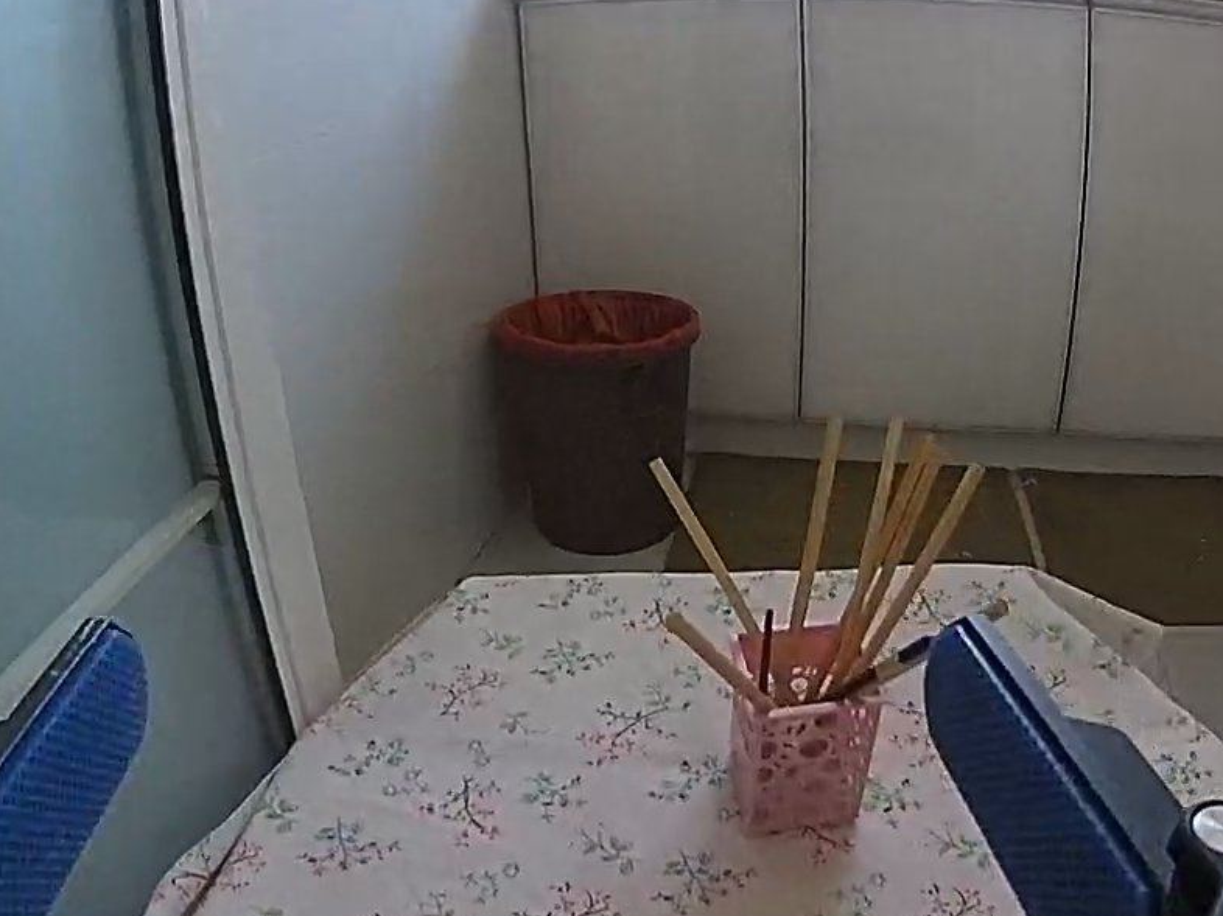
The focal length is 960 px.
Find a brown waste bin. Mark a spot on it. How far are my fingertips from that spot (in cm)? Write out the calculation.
Where the fingertips would meet: pixel (540, 614), depth ≈ 13.1 cm
Brown waste bin: pixel (588, 361), depth ≈ 113.8 cm
Ahead = object depth - fingertip depth = 113.8 - 13.1 = 100.7 cm
Right of the fingertips ≈ 5.5 cm
Down from the fingertips ≈ -3.8 cm
Total distance = sqrt(ahead^2 + right^2 + down^2) = sqrt(100.7^2 + 5.5^2 + (-3.8)^2) = 100.9 cm
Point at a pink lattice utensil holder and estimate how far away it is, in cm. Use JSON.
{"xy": [795, 761], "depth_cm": 47.0}
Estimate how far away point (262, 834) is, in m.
0.501
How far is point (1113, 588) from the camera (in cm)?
104.6
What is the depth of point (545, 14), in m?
1.286
